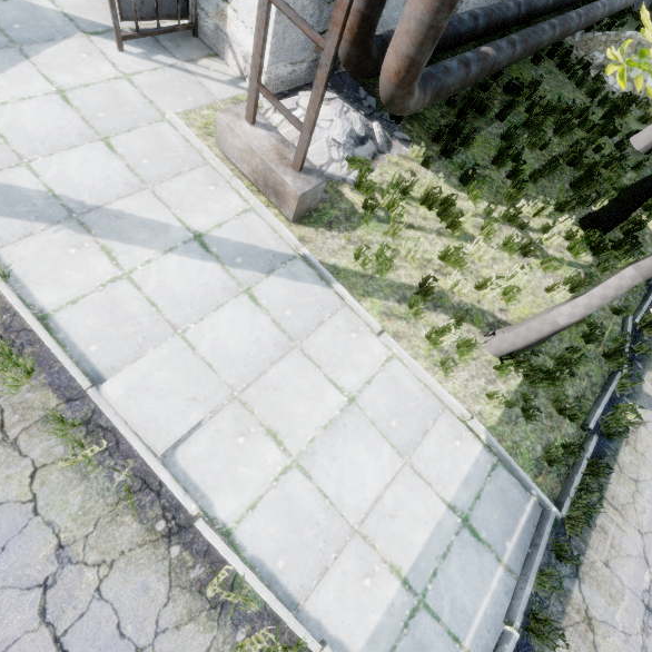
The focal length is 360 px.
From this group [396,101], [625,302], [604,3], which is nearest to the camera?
[396,101]

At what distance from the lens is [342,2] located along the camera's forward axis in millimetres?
3317

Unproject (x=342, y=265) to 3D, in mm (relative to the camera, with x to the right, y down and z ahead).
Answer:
(252, -922, 5382)

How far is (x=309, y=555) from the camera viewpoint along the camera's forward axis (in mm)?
3723

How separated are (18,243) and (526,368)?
6938 mm

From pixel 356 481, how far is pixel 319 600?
117 centimetres

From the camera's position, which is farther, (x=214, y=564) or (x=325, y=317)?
(x=325, y=317)

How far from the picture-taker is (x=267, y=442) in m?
4.05

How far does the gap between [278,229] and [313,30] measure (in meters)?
2.33

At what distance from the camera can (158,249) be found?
4.60 metres

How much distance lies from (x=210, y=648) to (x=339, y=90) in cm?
848

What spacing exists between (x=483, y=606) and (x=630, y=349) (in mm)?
4711

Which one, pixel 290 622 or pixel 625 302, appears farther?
pixel 625 302

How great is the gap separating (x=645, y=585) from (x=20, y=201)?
369 inches

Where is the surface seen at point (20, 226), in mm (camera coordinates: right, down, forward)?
(-3559, -1165, 4217)

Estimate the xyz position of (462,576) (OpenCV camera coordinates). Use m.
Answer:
(1.57, 2.87, 4.08)

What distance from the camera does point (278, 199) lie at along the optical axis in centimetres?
530

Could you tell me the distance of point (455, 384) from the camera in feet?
16.2

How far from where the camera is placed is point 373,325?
497 cm

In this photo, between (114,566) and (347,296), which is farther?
(347,296)

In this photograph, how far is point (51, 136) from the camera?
15.8 feet

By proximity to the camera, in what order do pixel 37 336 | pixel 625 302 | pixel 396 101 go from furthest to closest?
pixel 625 302
pixel 396 101
pixel 37 336

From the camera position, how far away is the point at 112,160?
4940mm
